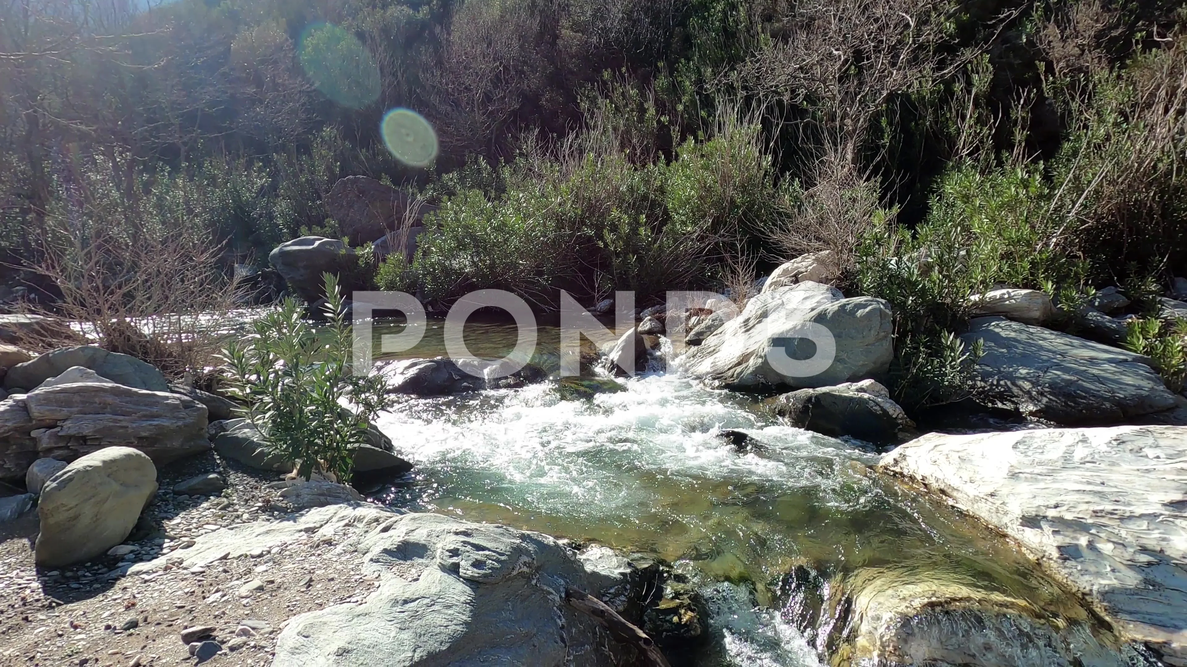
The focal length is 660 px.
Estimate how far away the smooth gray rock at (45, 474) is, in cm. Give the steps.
Edge pixels: (60, 460), (29, 492)
True span ≈ 21.3 cm
Span in the image = √((60 - 29)² + (492 - 460)²) = 45 px
Distance from the camera = focal length · true span / span in the image = 660 · 21.3 / 45 = 312.4 cm
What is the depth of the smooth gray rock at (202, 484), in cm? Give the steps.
Edge pixels: (173, 490), (225, 480)
True span ≈ 26.8 cm
Span in the image = √((225 - 173)² + (490 - 480)²) = 53 px
Distance from the camera = focal length · true span / span in the image = 660 · 26.8 / 53 = 333.7 cm
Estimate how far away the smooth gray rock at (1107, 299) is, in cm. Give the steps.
Edge pixels: (1090, 306), (1122, 294)
True span ≈ 30.3 cm
Span in the image = √((1122 - 1090)² + (306 - 294)²) = 34 px
Distance from the camera = focal length · true span / span in the image = 660 · 30.3 / 34 = 588.2 cm
